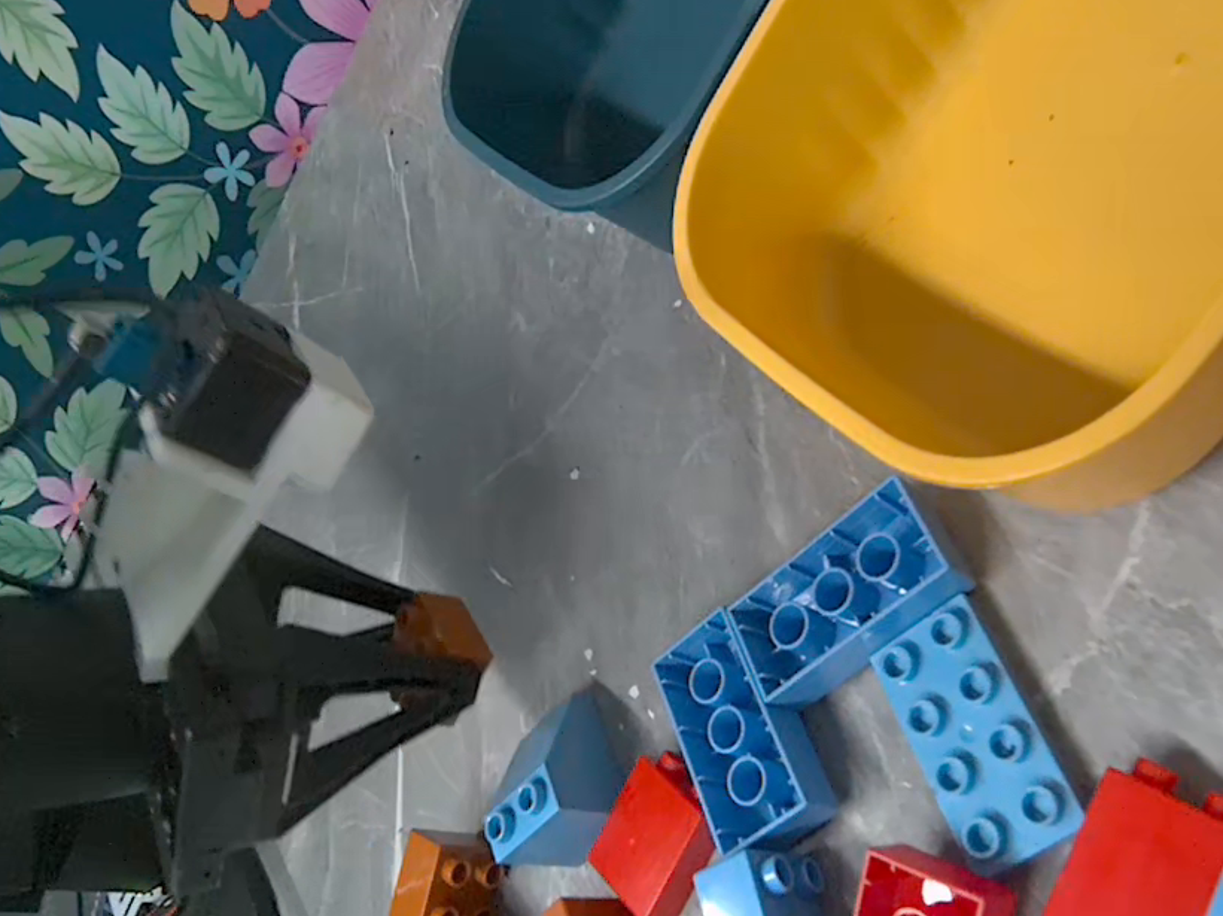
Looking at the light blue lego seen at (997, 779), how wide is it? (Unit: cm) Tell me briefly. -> About 2.9 cm.
